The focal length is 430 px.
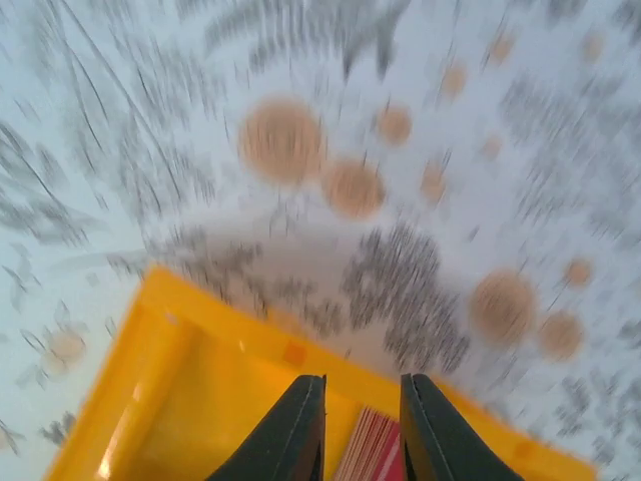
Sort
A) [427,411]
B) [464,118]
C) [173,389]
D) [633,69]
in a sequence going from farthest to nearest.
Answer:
[633,69] → [464,118] → [173,389] → [427,411]

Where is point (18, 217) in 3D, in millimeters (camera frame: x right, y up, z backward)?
(-125, 9, -190)

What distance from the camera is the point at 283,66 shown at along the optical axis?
210 mm

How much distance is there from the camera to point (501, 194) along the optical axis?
0.752 feet

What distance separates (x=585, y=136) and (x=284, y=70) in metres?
0.177

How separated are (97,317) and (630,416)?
29.8cm

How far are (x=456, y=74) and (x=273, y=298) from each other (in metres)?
0.151

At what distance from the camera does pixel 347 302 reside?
0.699 ft

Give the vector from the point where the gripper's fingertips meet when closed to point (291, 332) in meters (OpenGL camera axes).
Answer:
(-0.024, -0.009, -0.114)

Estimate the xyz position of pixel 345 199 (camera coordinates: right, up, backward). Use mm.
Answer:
(13, 20, -214)

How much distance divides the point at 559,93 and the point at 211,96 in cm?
19.2

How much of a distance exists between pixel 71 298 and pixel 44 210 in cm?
3.8

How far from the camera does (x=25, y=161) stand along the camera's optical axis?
0.191 metres

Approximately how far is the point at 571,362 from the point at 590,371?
1.5cm

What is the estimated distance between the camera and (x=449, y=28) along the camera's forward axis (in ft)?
0.739

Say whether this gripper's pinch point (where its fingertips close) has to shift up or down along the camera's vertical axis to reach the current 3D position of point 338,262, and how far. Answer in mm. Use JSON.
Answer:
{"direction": "up", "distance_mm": 24}

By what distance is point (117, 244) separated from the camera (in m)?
0.196

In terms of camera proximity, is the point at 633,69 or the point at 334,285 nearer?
the point at 334,285

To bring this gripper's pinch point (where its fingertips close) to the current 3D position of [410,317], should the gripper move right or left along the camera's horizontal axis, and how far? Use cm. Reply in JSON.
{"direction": "right", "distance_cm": 3.6}

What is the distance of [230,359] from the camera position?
0.201 meters

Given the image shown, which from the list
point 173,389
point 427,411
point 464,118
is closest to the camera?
point 427,411

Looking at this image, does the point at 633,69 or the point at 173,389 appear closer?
the point at 173,389

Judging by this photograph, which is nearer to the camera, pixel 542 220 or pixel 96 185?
pixel 96 185

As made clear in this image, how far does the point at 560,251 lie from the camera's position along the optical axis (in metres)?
0.235

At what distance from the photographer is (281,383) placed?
0.670 feet

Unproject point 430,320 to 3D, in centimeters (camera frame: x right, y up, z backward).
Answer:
(5.8, -4.2, -22.1)

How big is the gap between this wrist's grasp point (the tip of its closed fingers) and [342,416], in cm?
12.2
